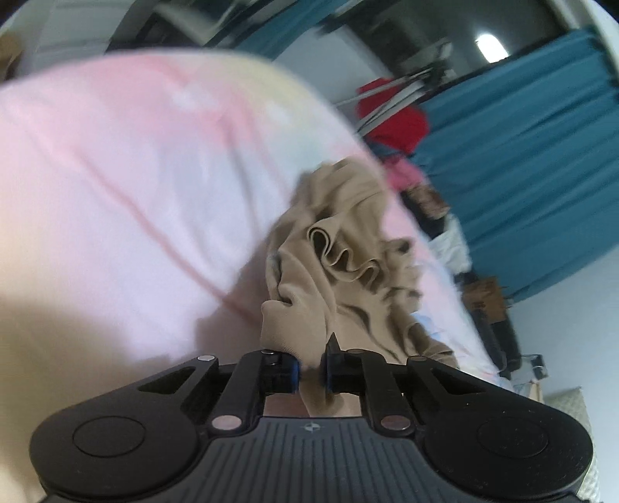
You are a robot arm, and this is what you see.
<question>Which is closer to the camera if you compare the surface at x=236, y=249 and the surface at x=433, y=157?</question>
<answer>surface at x=236, y=249</answer>
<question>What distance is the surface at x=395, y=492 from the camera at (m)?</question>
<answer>0.04</answer>
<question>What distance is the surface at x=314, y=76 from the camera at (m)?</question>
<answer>1.48</answer>
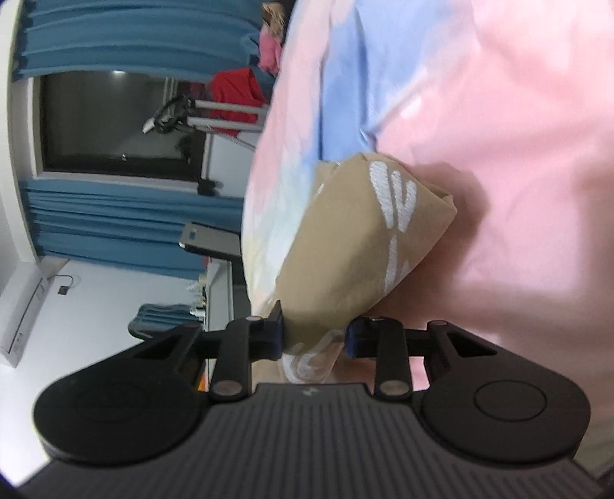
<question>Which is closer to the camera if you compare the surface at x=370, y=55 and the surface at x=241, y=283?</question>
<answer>surface at x=370, y=55</answer>
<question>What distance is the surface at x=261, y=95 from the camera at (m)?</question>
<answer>1.29</answer>
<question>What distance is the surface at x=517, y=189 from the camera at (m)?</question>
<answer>0.11</answer>
